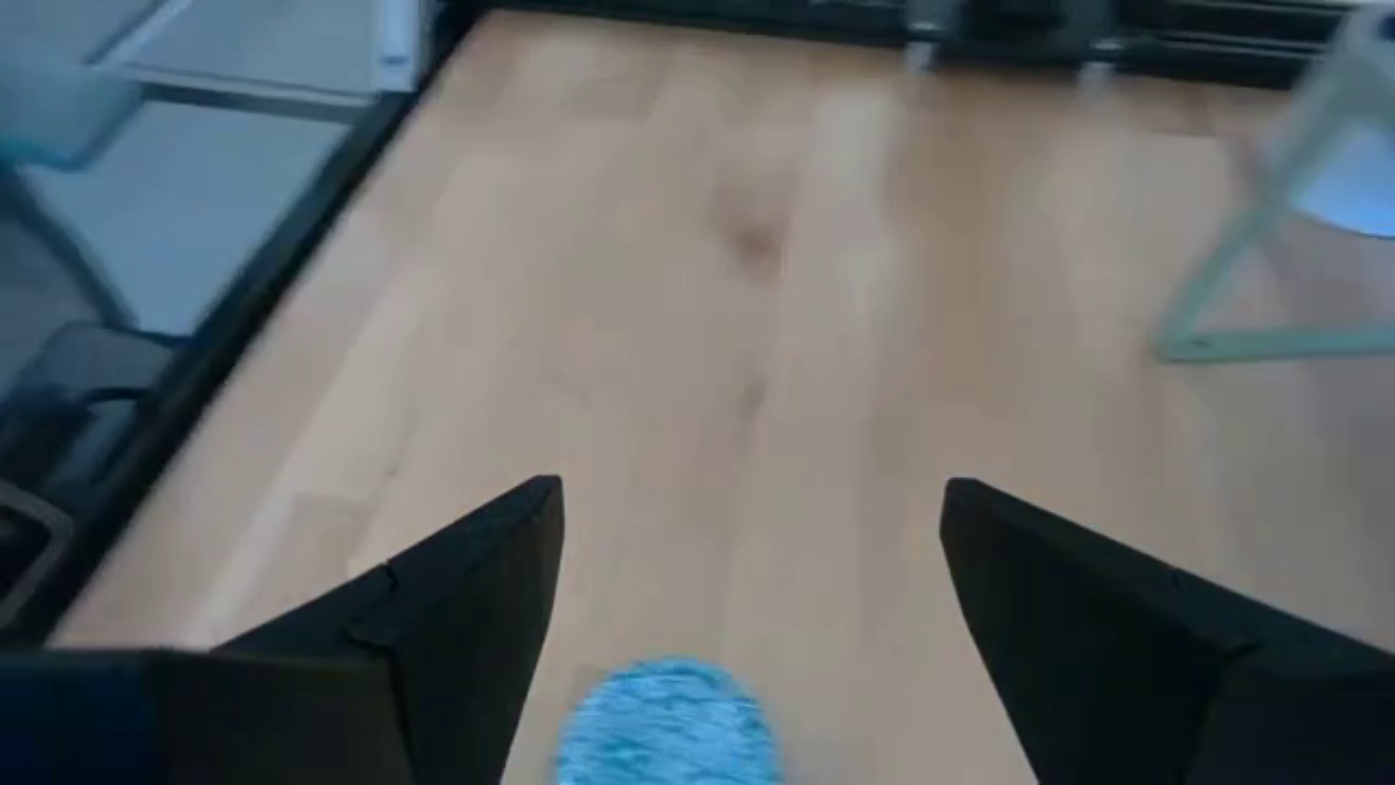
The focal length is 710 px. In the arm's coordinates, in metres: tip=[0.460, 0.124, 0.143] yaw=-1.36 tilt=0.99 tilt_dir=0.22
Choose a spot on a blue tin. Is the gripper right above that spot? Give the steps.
Blue tin: at (663, 733)
Going straight down, the gripper lands at: (738, 690)
Offset right in the image ≈ -0.021 m
Offset up in the image ≈ -0.011 m
Image right, in the arm's axes = (cos(yaw), sin(yaw)) = (cos(-1.36), sin(-1.36)) = (0.209, -0.978)
Image up, in the arm's axes = (-sin(yaw), cos(yaw)) = (0.978, 0.209)
Move = offset right × image right + offset up × image up = -0.021 × (0.209, -0.978) + (-0.011) × (0.978, 0.209) = (-0.015, 0.018) m
Goal = tip + move = (0.460, 0.124) + (-0.015, 0.018) = (0.445, 0.142) m
Distance to move = √((-0.015)² + 0.018²) = 0.023 m
Lined up (within 0.02 m)? 0.023 ≥ 0.02, so no
